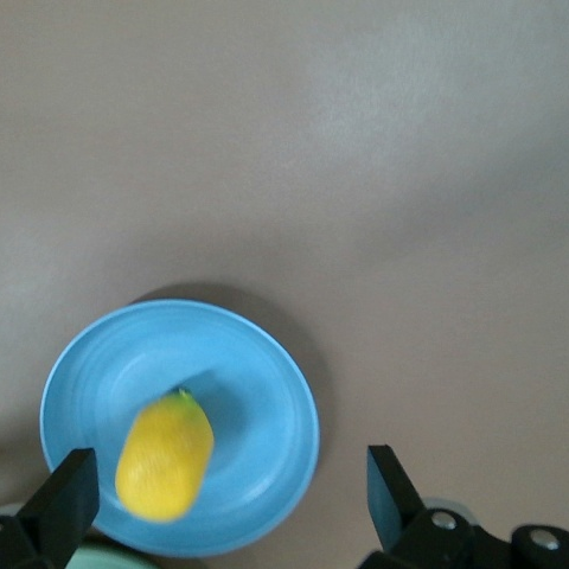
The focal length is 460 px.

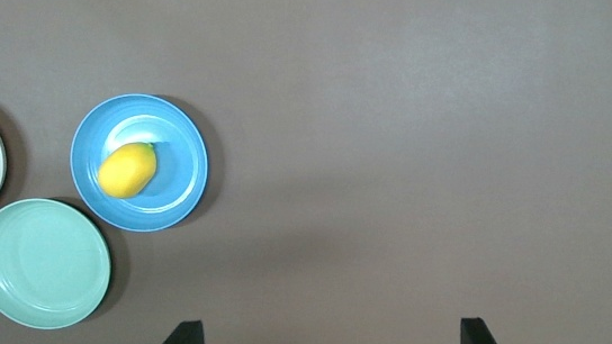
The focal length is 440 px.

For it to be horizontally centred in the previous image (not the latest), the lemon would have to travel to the right.
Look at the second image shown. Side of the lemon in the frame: left.
